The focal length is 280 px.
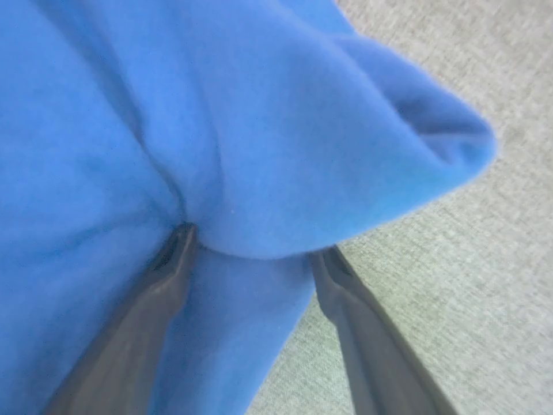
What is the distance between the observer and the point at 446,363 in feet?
0.35

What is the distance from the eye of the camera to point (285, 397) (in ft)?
0.36

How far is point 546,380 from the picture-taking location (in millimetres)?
108

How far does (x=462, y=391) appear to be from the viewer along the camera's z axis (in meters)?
0.11
